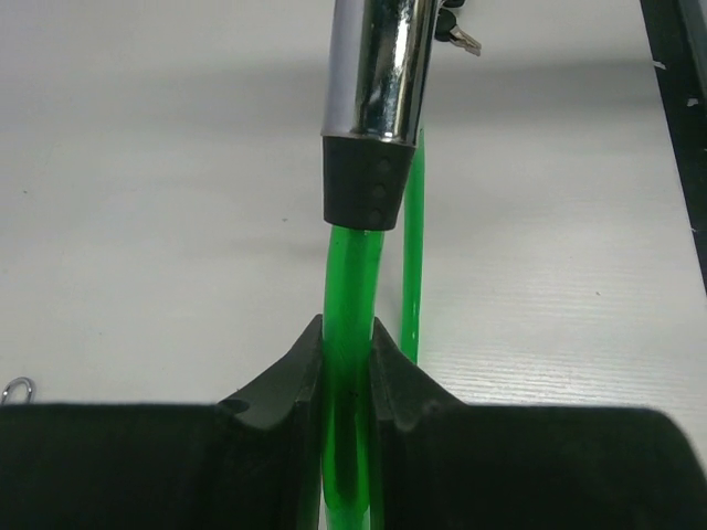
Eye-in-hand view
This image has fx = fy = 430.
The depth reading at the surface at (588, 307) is 29 centimetres.
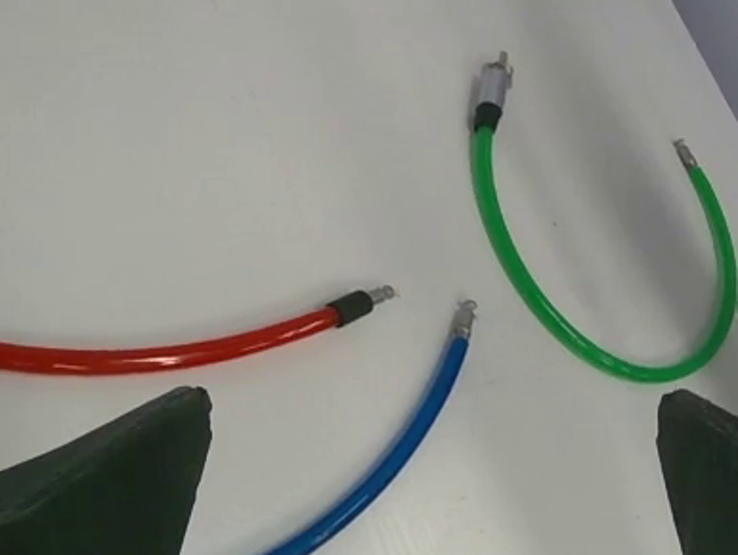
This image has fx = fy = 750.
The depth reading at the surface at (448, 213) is 53 centimetres.
